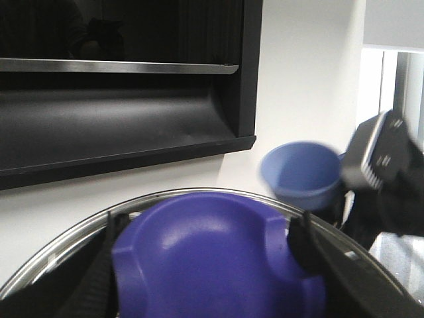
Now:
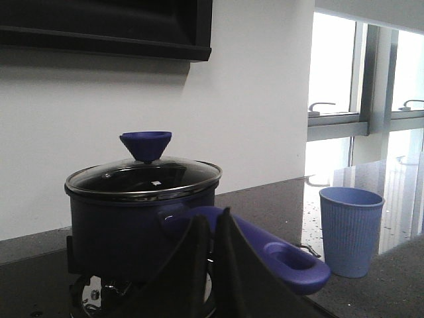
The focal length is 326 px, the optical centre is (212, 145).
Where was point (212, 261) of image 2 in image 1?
on the gripper
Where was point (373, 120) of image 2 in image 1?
hidden
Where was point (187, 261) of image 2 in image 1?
on the gripper
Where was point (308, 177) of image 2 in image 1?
hidden
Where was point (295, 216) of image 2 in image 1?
out of view
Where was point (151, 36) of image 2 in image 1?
[185, 132]
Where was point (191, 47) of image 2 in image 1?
[232, 140]
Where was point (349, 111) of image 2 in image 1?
hidden
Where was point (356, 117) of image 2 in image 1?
hidden
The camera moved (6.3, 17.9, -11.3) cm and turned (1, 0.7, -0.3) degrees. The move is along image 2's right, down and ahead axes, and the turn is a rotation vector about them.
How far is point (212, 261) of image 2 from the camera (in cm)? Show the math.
Same point in image 1: it moves with the camera, so can't triangulate
Estimated depth ≈ 10.3 cm
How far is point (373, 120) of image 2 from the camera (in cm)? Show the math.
Same point in image 1: hidden, so can't triangulate
Estimated depth ≈ 171.9 cm
